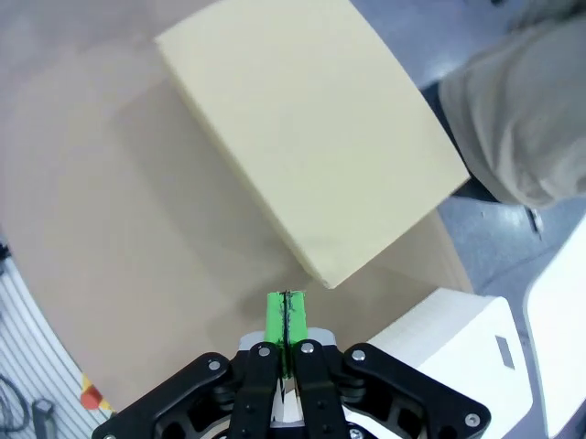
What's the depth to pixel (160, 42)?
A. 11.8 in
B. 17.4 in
A. 11.8 in
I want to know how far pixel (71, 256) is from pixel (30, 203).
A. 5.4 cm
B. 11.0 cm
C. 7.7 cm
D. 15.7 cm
B. 11.0 cm
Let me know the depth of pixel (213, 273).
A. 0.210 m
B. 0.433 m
B. 0.433 m
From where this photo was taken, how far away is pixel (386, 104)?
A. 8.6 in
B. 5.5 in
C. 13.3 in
C. 13.3 in
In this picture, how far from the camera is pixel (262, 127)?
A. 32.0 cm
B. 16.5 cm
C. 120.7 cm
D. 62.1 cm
A. 32.0 cm
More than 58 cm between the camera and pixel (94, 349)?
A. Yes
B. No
B. No
